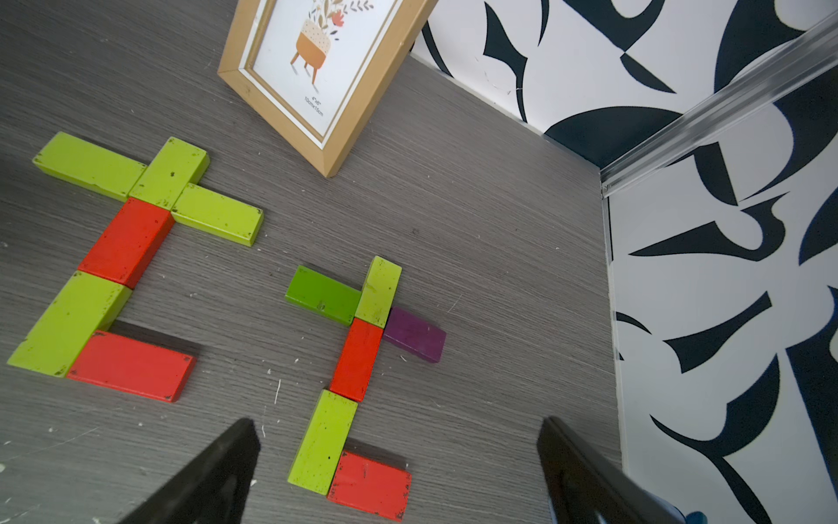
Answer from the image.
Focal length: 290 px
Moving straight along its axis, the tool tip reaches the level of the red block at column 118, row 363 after 80 mm.
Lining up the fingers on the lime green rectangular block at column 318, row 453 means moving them 63 mm left and 123 mm down.
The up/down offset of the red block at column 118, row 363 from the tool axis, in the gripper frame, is 52 mm down.
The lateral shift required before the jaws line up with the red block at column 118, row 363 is 189 mm left.
